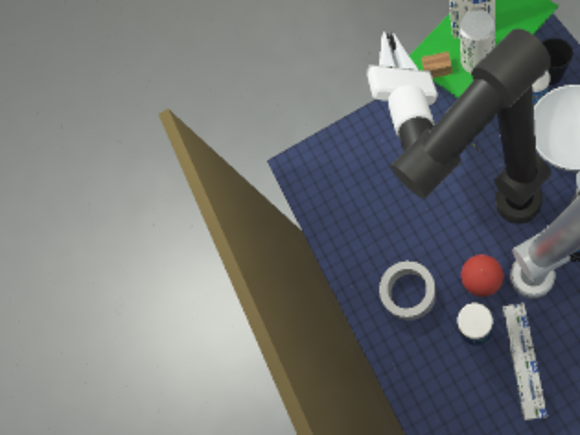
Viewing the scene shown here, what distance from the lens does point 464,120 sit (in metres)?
0.705

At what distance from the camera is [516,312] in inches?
37.92

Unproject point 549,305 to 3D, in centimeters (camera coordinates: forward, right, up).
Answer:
(98.6, 49.6, -16.8)

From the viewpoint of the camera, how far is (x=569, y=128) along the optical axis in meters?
1.067

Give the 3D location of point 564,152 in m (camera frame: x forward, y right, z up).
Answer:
(1.057, 0.569, 0.135)

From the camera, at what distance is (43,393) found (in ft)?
6.586

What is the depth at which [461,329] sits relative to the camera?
0.918 metres

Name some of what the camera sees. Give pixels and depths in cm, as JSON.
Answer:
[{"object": "bowl", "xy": [577, 126], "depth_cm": 106.3}, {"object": "jar", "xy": [475, 323], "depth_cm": 91.2}]

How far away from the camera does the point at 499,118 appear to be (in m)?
0.760

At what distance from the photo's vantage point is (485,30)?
0.934m

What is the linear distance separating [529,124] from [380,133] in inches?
19.04

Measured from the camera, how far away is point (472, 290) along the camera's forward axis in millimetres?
994

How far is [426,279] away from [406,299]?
7.3cm

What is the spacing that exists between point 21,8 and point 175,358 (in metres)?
1.715
